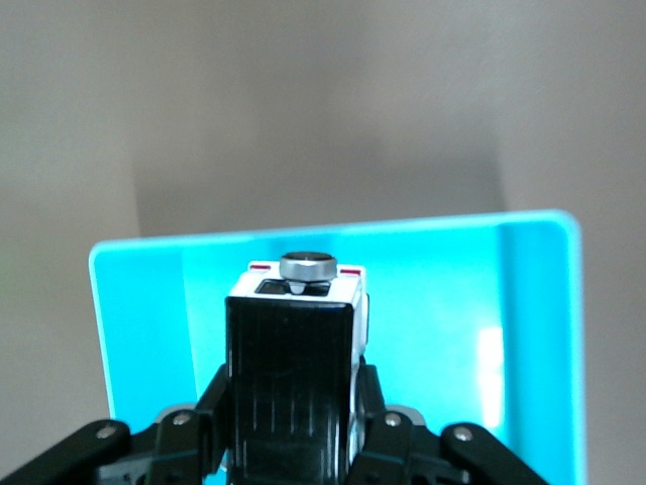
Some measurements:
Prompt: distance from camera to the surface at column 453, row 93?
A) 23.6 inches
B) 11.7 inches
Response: B)

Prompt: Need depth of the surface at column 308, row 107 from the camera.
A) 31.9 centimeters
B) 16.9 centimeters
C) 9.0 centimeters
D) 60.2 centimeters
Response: A)

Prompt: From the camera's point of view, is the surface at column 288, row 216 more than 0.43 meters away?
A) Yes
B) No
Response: B)

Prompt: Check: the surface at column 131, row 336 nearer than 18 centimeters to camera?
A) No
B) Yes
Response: A)

